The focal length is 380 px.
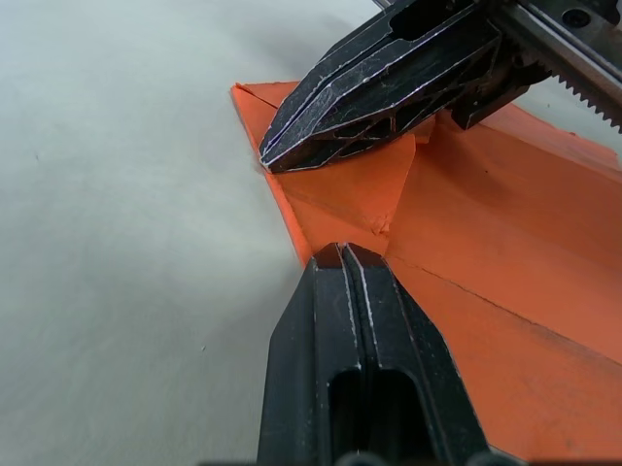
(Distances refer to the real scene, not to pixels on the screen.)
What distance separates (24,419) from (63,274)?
30 millimetres

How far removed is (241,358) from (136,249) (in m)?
0.04

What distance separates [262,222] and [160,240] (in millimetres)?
27

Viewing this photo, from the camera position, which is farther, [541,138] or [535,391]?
[541,138]

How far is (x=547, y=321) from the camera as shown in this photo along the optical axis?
0.10m

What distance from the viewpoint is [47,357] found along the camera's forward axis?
0.247 ft

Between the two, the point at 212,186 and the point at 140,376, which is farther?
the point at 212,186

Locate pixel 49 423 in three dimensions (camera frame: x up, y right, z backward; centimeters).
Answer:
(-3.5, -4.8, -7.0)

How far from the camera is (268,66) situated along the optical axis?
0.15 metres

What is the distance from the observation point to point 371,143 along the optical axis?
0.390ft

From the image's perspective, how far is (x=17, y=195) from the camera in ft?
0.31

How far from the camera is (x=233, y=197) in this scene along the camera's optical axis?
0.11 metres

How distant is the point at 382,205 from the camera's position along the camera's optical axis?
0.381 feet

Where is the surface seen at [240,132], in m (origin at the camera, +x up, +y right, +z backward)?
(0.032, -0.023, -0.125)

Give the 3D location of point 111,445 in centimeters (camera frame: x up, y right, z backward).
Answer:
(-4.0, -3.7, -7.0)

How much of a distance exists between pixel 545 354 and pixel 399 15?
9.9 cm

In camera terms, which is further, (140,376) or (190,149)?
(190,149)

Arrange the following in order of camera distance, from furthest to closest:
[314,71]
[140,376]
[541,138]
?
[541,138] > [314,71] > [140,376]

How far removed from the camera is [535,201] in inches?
5.35

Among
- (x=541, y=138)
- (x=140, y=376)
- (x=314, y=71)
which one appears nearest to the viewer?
(x=140, y=376)

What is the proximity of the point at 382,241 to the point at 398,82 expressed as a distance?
4.3 centimetres

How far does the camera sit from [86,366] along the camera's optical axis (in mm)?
76

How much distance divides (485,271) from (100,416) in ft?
0.33
